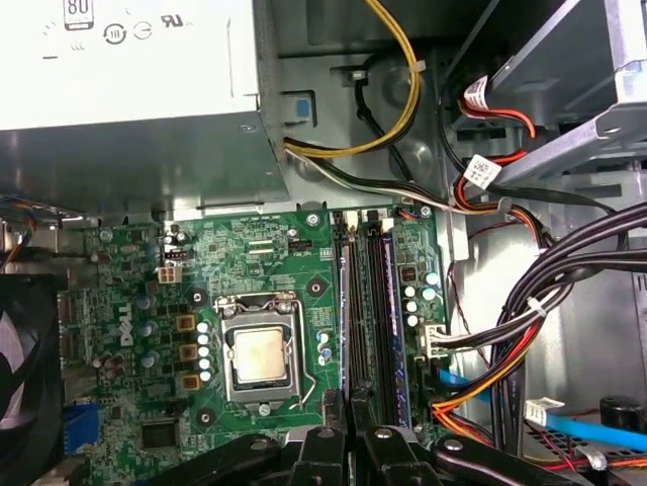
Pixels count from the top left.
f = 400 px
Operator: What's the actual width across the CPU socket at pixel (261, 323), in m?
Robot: About 0.046 meters.
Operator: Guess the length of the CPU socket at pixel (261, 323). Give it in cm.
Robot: About 6.7 centimeters.
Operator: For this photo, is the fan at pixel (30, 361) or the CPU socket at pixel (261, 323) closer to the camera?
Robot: The fan.
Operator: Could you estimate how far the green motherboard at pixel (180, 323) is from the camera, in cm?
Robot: About 24.5 centimeters.
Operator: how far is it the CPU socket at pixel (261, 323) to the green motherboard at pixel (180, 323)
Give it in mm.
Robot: About 49 millimeters.
